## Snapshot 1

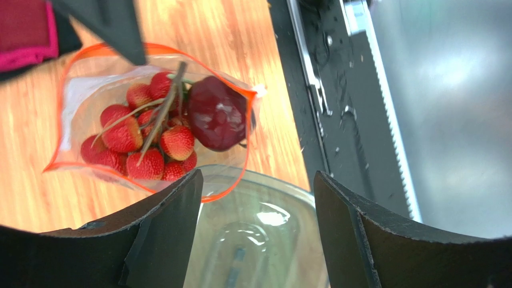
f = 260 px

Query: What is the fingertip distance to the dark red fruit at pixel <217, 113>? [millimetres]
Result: 140 mm.
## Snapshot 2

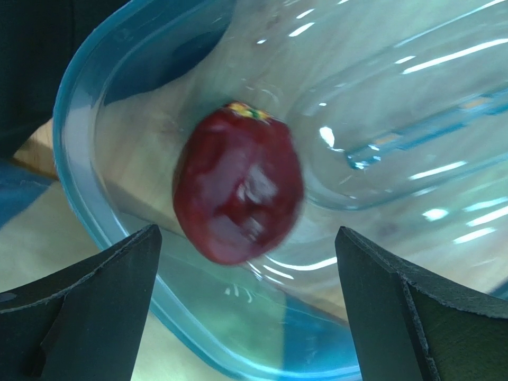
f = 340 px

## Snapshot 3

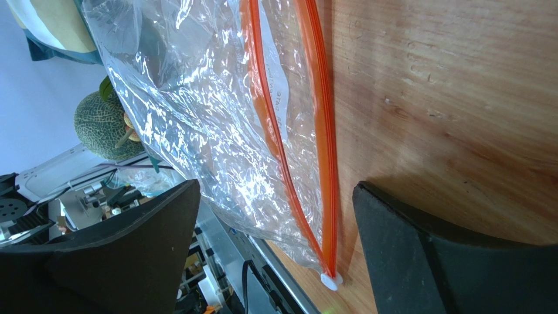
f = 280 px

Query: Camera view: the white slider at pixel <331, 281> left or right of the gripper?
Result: Right.
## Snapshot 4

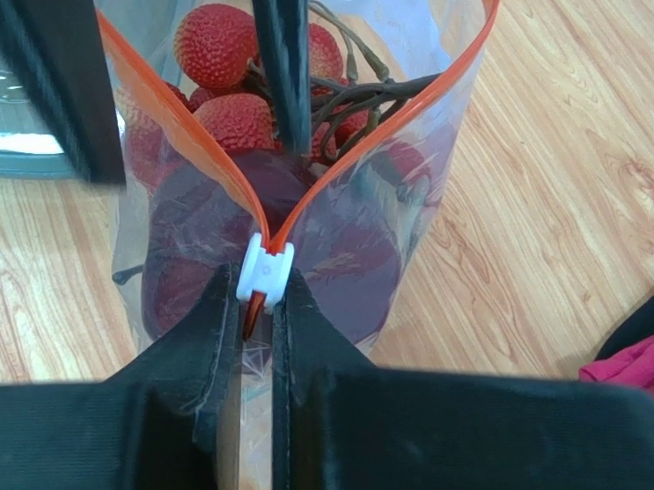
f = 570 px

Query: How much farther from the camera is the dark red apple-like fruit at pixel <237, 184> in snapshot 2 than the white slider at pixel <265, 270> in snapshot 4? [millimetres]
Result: 77 mm.
